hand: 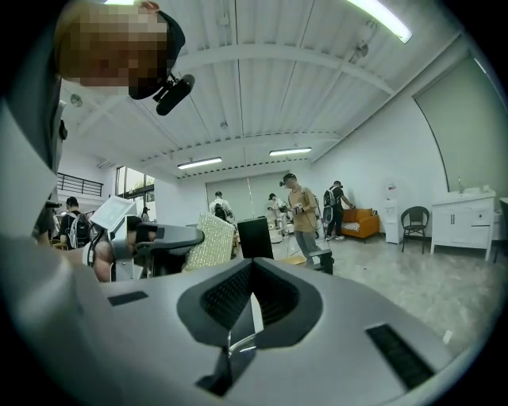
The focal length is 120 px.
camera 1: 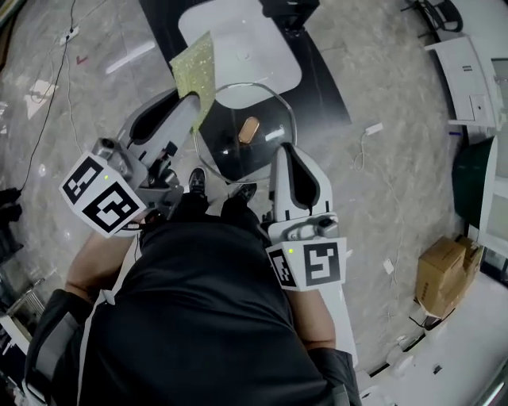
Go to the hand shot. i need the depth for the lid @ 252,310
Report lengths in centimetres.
40 centimeters.
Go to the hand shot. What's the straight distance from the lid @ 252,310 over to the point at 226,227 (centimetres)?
44 centimeters.
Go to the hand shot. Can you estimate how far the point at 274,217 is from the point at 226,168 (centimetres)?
265 centimeters.
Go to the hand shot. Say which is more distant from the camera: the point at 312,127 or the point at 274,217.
The point at 274,217.
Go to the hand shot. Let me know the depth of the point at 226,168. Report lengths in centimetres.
451 centimeters.
